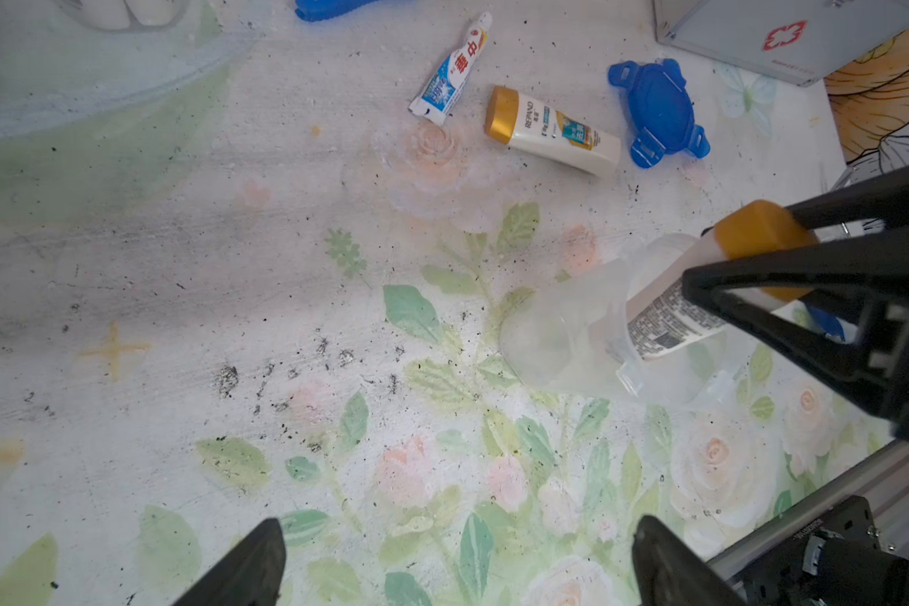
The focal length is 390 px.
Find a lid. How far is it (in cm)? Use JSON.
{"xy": [660, 106], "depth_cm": 39.2}
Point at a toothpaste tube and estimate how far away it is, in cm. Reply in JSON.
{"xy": [431, 106], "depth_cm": 30.3}
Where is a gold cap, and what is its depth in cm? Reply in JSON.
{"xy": [504, 96], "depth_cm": 31.2}
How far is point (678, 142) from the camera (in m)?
0.40
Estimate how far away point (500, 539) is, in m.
0.29
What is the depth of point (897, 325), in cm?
13.2
